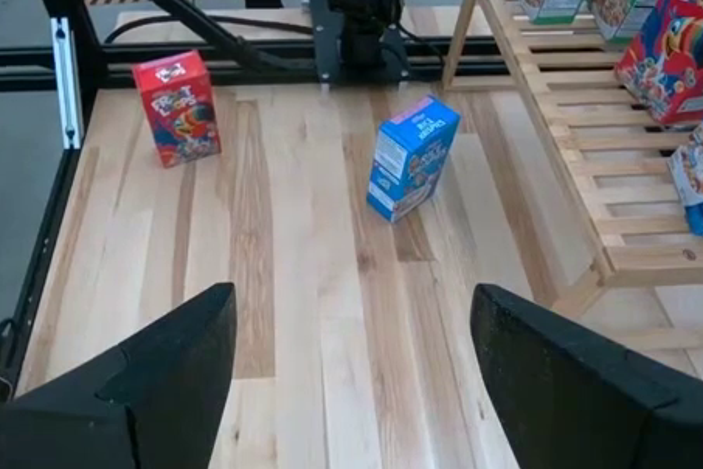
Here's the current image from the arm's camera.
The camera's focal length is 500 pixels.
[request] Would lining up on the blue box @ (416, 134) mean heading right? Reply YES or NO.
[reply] YES
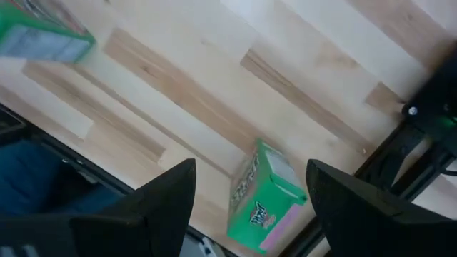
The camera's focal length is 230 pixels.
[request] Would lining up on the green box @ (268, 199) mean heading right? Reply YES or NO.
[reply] YES
